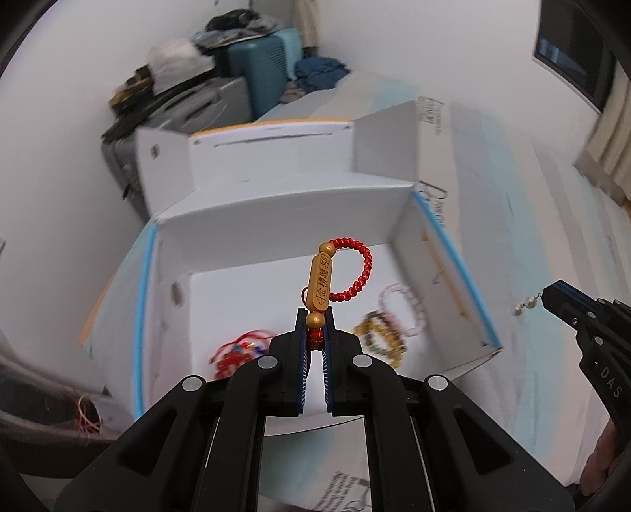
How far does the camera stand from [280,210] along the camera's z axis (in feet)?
0.938

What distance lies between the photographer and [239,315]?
0.310 metres

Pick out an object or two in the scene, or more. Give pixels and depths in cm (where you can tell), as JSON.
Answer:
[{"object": "gold bar charm", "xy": [322, 281], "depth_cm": 11.0}, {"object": "open white box", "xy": [276, 220], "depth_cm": 29.7}, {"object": "pale bead bracelet", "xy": [402, 301]}]

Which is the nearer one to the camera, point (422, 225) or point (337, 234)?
point (422, 225)

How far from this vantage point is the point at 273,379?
70mm

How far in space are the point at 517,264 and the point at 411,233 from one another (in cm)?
29.5

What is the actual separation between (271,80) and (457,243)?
80.1cm

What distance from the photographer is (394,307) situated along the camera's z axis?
323mm

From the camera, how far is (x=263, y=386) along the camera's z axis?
0.067 m

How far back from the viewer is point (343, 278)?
0.350 m

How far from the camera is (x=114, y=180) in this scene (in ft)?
1.775

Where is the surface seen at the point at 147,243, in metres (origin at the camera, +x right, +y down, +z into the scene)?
(-0.186, -0.017, 0.225)

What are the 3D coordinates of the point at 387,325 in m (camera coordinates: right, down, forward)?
(0.099, 0.090, 0.307)

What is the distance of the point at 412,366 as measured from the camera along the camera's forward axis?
10.87 inches

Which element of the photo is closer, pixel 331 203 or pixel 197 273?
pixel 331 203

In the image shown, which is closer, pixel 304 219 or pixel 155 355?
pixel 155 355

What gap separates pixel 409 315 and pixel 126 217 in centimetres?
86.5

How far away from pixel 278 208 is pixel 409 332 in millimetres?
237
